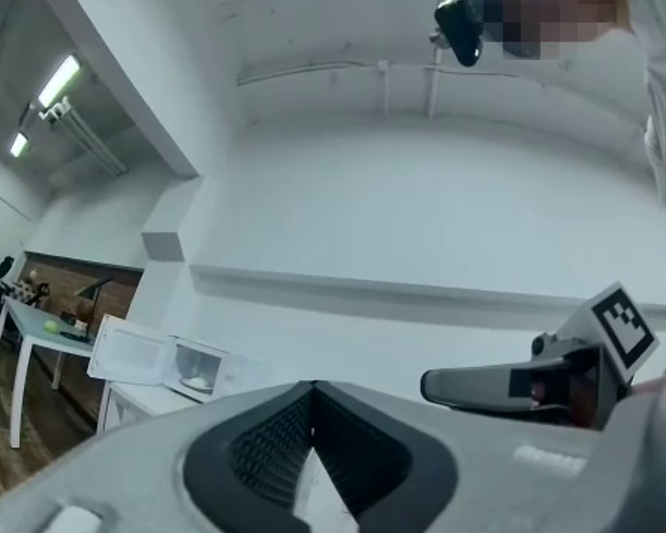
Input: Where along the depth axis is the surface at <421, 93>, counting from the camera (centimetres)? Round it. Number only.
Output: 158
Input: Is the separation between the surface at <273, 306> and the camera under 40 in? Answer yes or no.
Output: No.
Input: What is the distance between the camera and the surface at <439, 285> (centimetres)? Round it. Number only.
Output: 106
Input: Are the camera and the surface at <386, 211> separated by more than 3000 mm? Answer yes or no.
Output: No.
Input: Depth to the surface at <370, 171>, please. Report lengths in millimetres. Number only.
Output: 1468
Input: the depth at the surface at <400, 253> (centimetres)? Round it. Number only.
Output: 116
